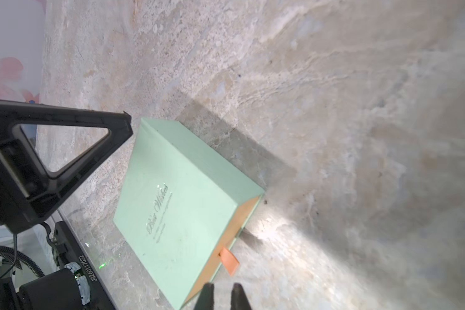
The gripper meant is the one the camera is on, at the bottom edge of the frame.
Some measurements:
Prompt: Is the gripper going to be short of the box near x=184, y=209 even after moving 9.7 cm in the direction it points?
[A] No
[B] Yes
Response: A

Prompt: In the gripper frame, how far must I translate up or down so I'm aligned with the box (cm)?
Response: Up by 1.3 cm.

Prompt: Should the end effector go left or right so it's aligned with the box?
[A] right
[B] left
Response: B

